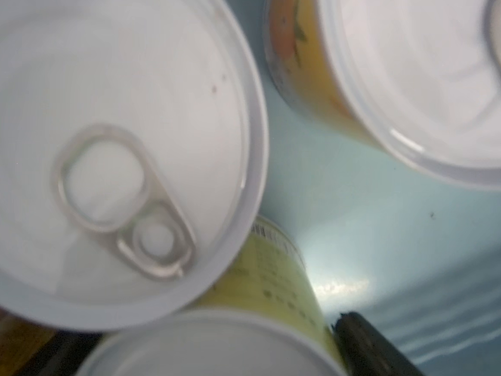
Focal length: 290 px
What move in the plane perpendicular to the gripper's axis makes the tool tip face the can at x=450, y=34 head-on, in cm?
4.0 centimetres right, 8.4 centimetres up.
